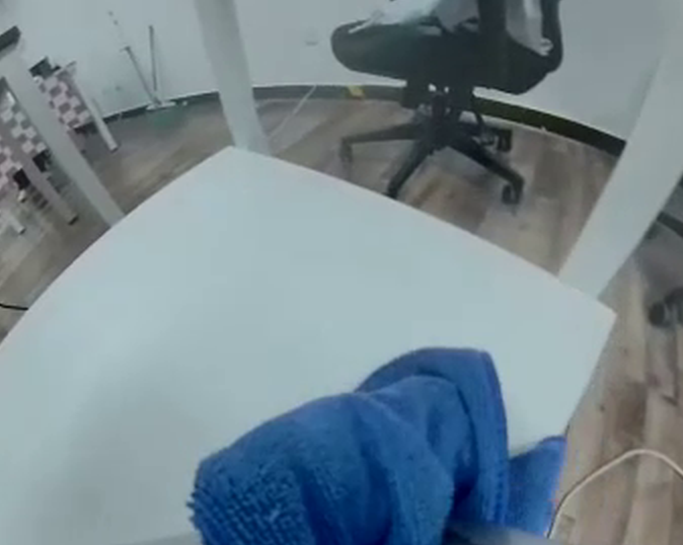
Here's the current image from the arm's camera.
<question>What is the distance between the camera and the spot at pixel (169, 248)? (in m) Answer in JSON.</question>
<answer>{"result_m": 0.236}</answer>
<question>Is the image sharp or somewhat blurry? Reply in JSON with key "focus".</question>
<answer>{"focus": "somewhat blurry"}</answer>
<question>Which of the spot at pixel (503, 136) and the seat at (225, 302) is at the front, depth-wise? Answer in JSON.</question>
<answer>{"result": "seat at (225, 302)"}</answer>
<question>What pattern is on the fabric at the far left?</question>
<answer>Checkered, pinkish and white</answer>
<question>Need depth of the spot at pixel (617, 343) from the camera. (in m) Answer in JSON.</question>
<answer>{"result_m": 0.529}</answer>
<question>Compute the depth of the bunched blue cloth at (349, 513) in camera coordinates. (in m) Answer in JSON.</question>
<answer>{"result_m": 0.056}</answer>
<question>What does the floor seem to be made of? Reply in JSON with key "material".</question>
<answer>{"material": "wood or wood-look planks"}</answer>
